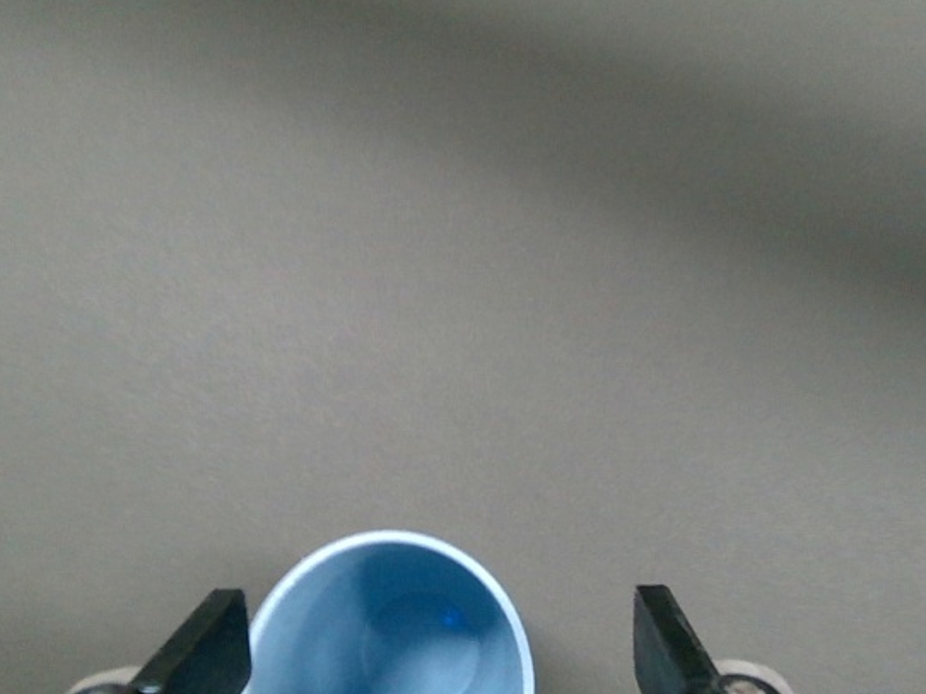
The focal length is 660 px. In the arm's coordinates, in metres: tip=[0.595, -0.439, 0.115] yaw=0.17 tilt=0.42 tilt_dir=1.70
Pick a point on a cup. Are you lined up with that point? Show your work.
Cup: at (395, 664)
Going straight down, the gripper lands at: (456, 622)
Offset right in the picture ≈ -0.025 m
Offset up in the picture ≈ -0.015 m
Picture right, in the arm's axes = (cos(yaw), sin(yaw)) = (cos(0.17), sin(0.17)) = (0.986, 0.169)
Picture up, in the arm's axes = (-sin(yaw), cos(yaw)) = (-0.169, 0.986)
Move = offset right × picture right + offset up × picture up = -0.025 × (0.986, 0.169) + (-0.015) × (-0.169, 0.986) = (-0.022, -0.019) m
New position = tip + move = (0.595, -0.439) + (-0.022, -0.019) = (0.573, -0.458) m
Distance to move = √((-0.022)² + (-0.019)²) = 0.029 m
Lined up (within 0.02 m)? 0.029 ≥ 0.02, so no
